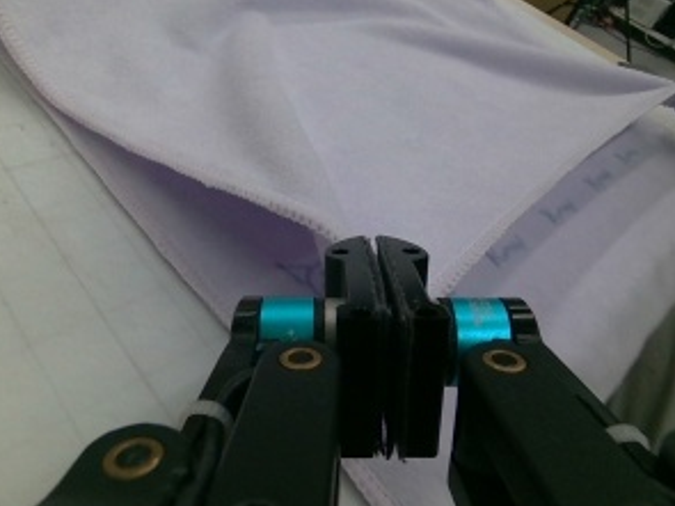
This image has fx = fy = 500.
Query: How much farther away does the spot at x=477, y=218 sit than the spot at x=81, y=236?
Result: by 0.037 meters
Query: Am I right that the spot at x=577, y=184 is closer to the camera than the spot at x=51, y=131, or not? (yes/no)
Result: no
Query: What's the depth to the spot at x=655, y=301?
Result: That's 0.240 meters.
